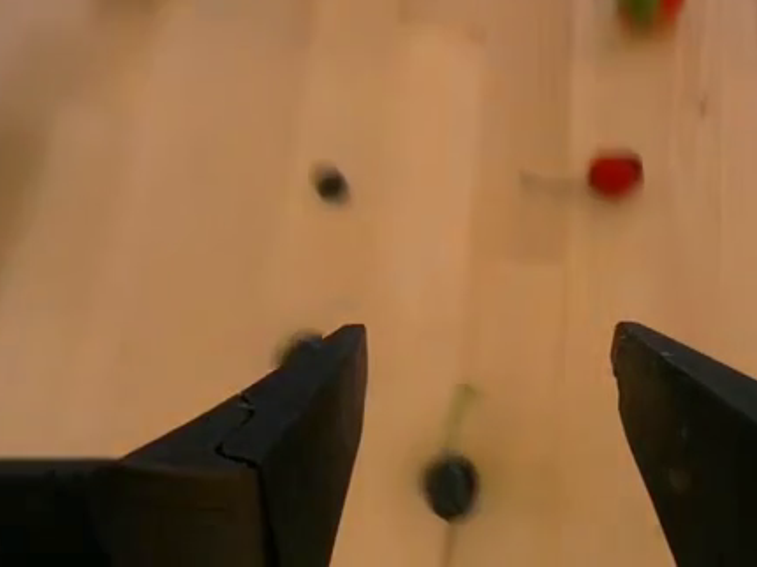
Prompt: With 1.6 inches more along my pointing direction, would I still be short of the stemmed dark berry at [451, 483]? True or false?
Response: true

Prompt: vertical offset, wrist-cam image, gripper line to the stemmed dark berry at [451, 483]
[inches] Number only. Count down as positive.
Response: +4.6

